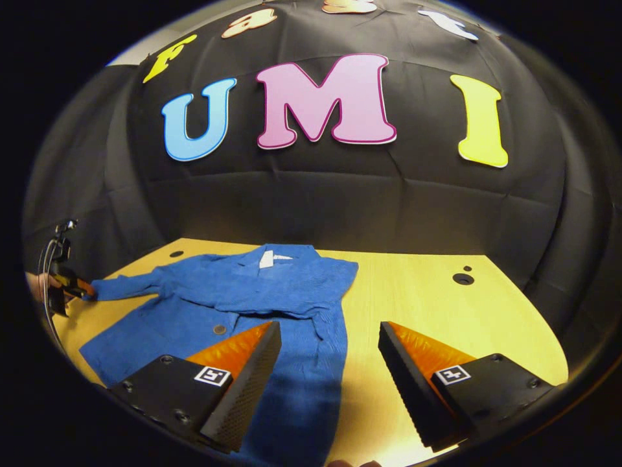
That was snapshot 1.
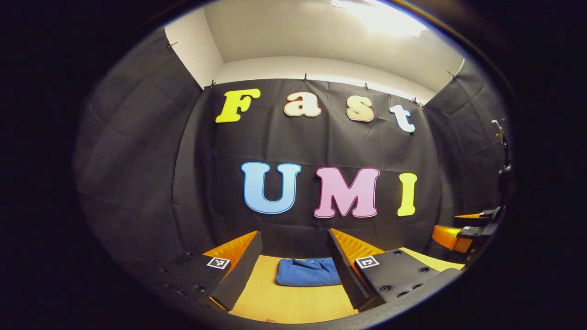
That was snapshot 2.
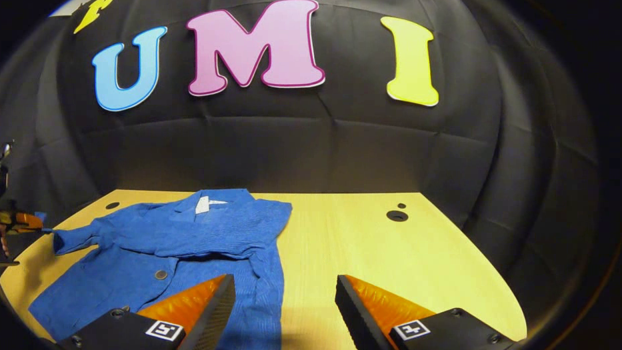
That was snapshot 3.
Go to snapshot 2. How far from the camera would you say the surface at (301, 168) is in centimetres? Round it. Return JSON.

{"estimate_cm": 77}

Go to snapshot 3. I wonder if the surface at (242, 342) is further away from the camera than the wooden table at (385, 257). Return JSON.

{"estimate": false}

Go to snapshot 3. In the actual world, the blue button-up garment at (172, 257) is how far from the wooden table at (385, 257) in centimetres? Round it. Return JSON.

{"estimate_cm": 36}

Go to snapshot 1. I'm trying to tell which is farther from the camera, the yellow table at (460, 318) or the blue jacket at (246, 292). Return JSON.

{"estimate": "blue jacket"}

